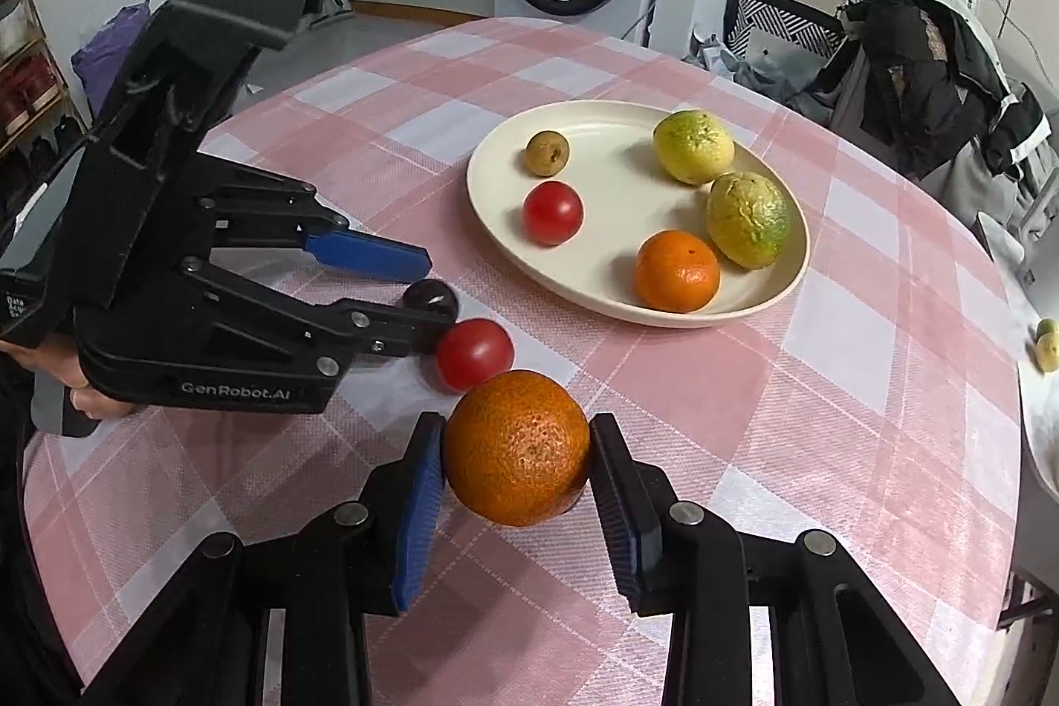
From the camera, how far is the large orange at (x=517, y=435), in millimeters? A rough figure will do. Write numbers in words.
One hundred five millimetres.
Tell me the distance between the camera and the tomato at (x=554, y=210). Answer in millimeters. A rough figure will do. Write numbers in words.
Two hundred fourteen millimetres.
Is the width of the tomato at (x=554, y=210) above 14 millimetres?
Yes.
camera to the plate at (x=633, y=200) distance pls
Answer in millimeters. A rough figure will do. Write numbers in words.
Two hundred sixty millimetres.
